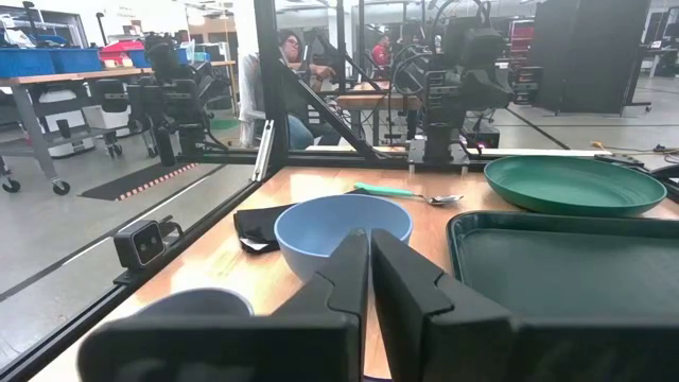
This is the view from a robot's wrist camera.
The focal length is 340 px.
Q1. What distance separates the point at (609,58) from the camera?
1) 6.48 m
2) 4.27 m
A1. 2) 4.27 m

Q2. How far does the point at (141,179) lie from the point of view of this shot?
1) 7.28 m
2) 3.32 m
A2. 2) 3.32 m

Q3. depth of the point at (132,291)
1) 0.83 m
2) 1.71 m
3) 0.40 m
4) 0.19 m
A3. 3) 0.40 m

Q4. Could you tell me how far apart the point at (400,153) and the point at (630,49) really are?
1) 5.08 m
2) 1.52 m
3) 9.29 m
4) 2.78 m
A4. 1) 5.08 m

Q5. Please tell me whether the point at (233,272) or the point at (562,140) is farther from the camera.
1) the point at (562,140)
2) the point at (233,272)
A5. 1) the point at (562,140)

Q6. How far off is the point at (400,153) from whoever took this picture?
1) 0.80 m
2) 1.68 m
A6. 1) 0.80 m

Q7. i need the depth for the point at (630,49)
1) 4.19 m
2) 0.93 m
3) 1.54 m
4) 2.54 m
A7. 1) 4.19 m

